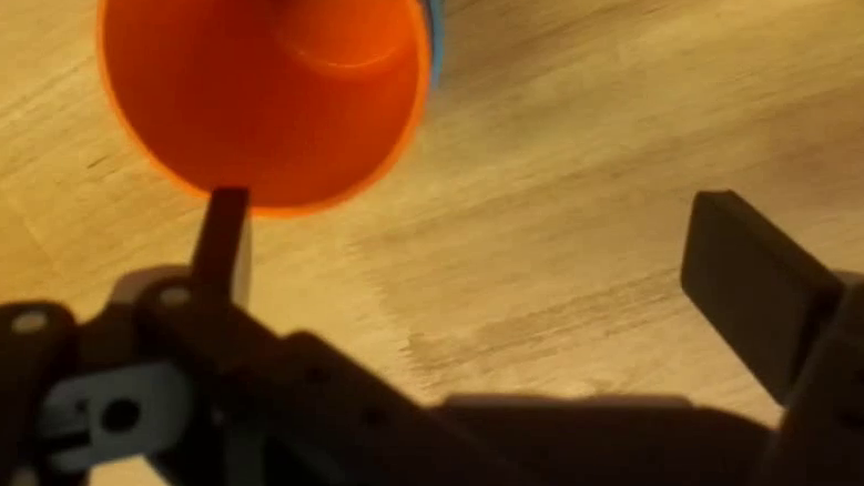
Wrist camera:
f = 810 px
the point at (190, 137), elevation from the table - 3.6 inches
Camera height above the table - 10.5 inches
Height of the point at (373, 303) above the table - 0.0 inches
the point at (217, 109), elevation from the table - 3.0 inches
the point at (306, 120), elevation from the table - 2.2 inches
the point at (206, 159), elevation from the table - 3.7 inches
